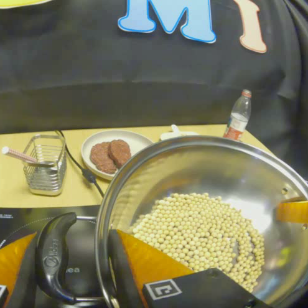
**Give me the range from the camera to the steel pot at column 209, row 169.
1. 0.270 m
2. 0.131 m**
1

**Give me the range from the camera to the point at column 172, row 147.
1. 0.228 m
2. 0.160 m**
1

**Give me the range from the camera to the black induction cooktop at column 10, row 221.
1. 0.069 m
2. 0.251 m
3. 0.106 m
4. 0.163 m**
2

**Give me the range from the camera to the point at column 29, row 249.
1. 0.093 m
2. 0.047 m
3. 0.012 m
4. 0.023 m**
1

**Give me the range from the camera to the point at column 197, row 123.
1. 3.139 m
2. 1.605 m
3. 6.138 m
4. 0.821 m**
4

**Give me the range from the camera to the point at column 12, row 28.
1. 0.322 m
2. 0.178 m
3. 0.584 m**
1

